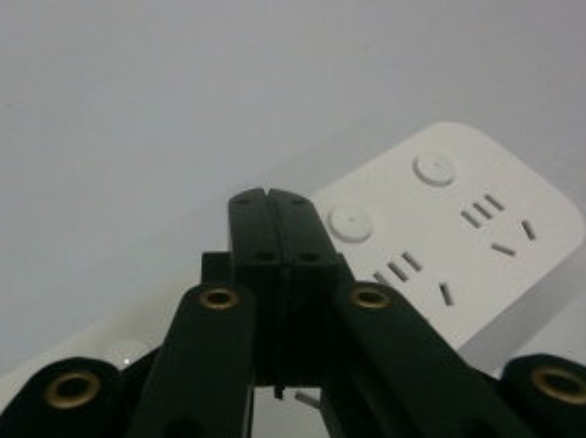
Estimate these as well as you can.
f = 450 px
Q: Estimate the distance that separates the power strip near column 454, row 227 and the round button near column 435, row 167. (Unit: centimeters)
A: ~2.5 centimeters
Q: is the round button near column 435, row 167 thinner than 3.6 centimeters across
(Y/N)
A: Y.
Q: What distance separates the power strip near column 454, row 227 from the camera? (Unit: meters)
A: It's about 0.155 meters away.
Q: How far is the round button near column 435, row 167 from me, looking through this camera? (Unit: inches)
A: I'd say 6.5 inches.
